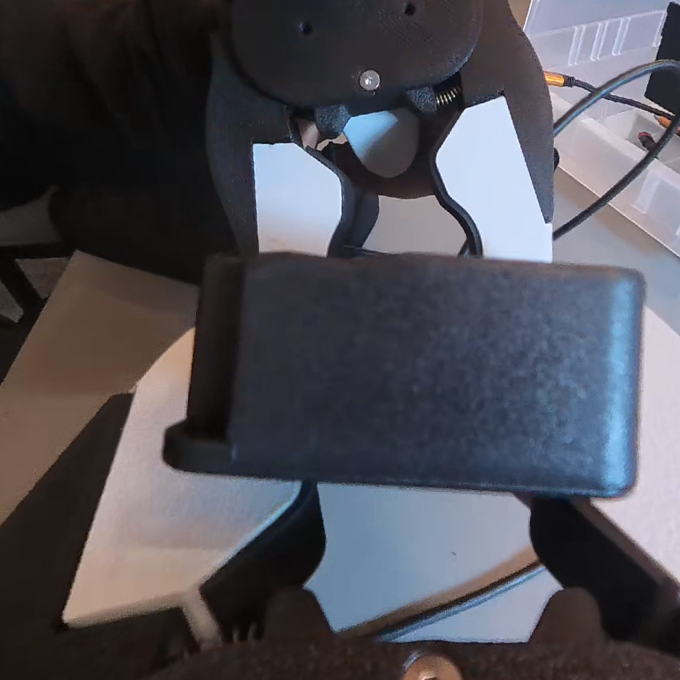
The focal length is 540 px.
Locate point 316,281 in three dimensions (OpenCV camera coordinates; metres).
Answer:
(-0.002, -0.007, 0.064)

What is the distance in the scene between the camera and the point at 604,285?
0.057 meters

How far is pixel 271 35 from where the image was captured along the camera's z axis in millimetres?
156

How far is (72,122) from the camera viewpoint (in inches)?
11.71

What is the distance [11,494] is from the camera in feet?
0.787

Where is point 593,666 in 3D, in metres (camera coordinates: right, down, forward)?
(0.024, 0.031, 0.049)

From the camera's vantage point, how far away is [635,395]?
0.057m

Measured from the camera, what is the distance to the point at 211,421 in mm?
70

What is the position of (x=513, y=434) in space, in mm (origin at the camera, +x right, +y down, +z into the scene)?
(20, 10, 59)

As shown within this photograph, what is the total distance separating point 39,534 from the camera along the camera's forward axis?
7.6 centimetres

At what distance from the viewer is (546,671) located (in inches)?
1.95

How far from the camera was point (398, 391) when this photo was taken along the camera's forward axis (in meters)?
0.062
